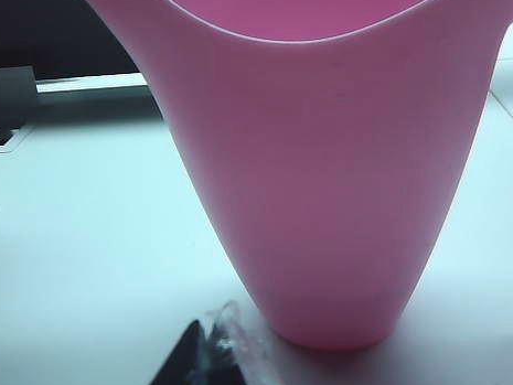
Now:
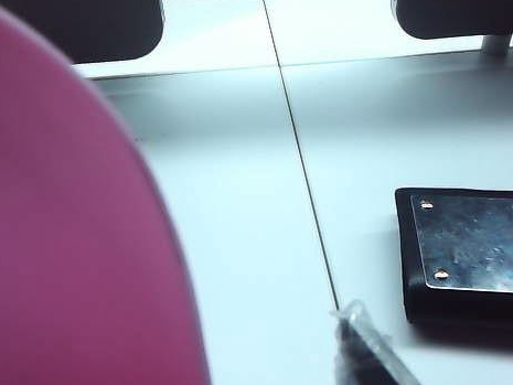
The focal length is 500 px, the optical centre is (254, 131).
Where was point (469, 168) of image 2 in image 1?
out of view
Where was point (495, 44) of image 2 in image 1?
out of view
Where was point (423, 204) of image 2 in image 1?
out of view
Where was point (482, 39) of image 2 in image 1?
out of view
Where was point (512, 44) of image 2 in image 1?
out of view
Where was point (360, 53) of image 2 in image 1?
out of view
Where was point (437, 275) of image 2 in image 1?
out of view
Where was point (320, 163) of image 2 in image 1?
out of view
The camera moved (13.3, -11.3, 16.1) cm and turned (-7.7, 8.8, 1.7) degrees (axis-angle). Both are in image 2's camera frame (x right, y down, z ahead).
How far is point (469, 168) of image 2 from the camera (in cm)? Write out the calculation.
Match in image 1: out of view, so can't triangulate
Depth: about 33.8 cm
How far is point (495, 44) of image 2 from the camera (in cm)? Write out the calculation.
Match in image 1: out of view, so can't triangulate
Depth: about 45.7 cm
